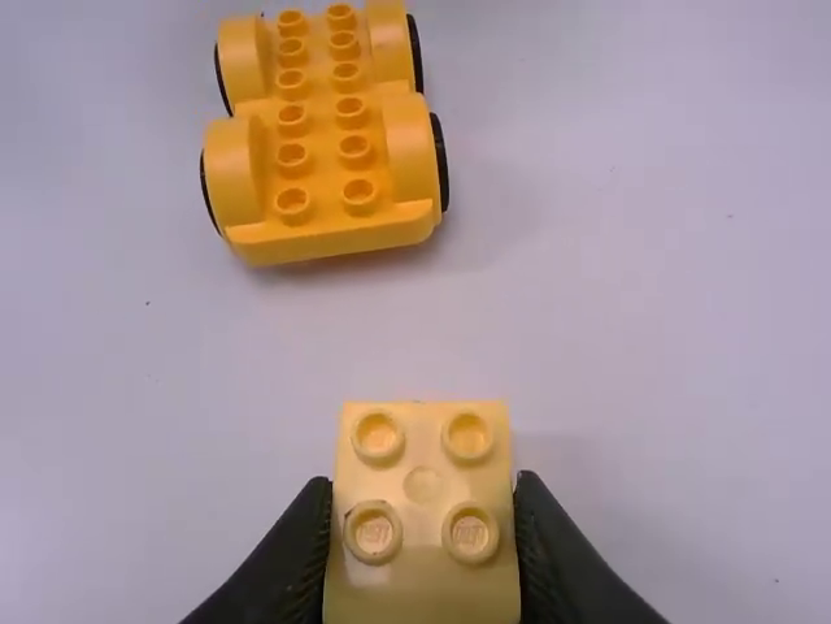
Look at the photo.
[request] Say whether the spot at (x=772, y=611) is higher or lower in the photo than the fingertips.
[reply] The spot at (x=772, y=611) is lower in the photo.
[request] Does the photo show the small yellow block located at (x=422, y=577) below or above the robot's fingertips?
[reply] The small yellow block located at (x=422, y=577) appears below the robot's fingertips in the photo.
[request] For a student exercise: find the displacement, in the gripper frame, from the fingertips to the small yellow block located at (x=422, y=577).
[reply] Getting the fingertips onto the small yellow block requires moving 0.0 cm to the right, 0.1 cm down and 1.5 cm back.
